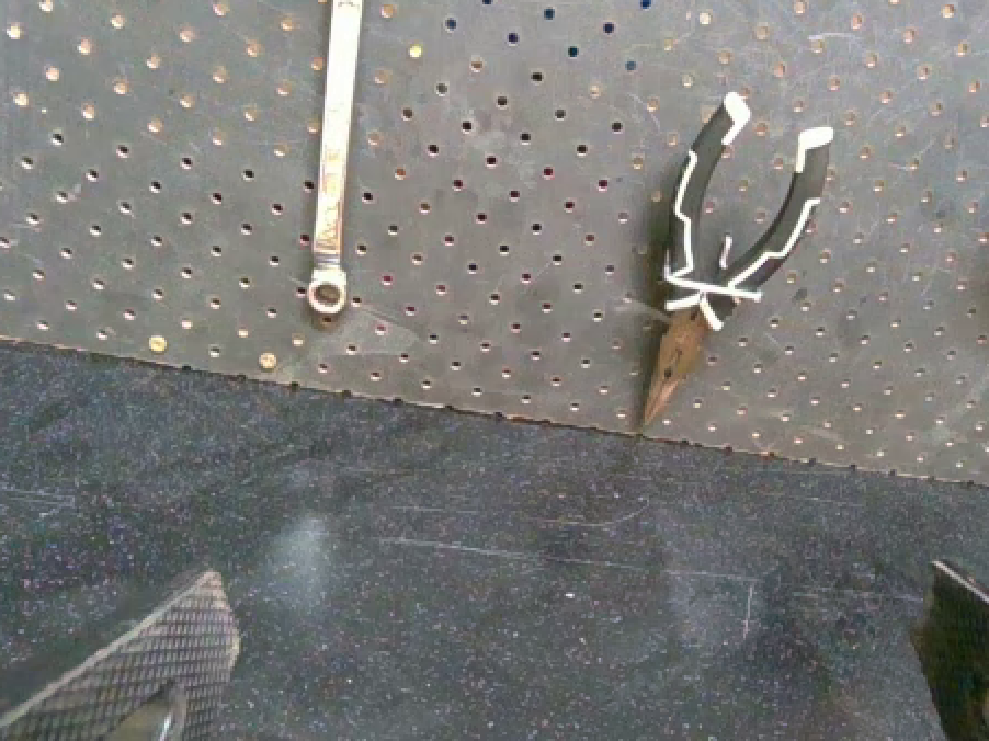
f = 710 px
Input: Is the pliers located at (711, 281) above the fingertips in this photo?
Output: Yes.
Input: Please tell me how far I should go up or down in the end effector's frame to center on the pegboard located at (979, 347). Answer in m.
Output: Down 0.094 m.
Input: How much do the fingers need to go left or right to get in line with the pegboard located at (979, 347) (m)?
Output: Right 0.208 m.
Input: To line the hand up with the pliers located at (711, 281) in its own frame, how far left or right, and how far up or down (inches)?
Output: Right 2.3 in, then down 2.1 in.
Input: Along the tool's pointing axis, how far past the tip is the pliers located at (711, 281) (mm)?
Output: 262 mm.
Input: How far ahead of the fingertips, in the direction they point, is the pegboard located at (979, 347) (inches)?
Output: 11.1 in.
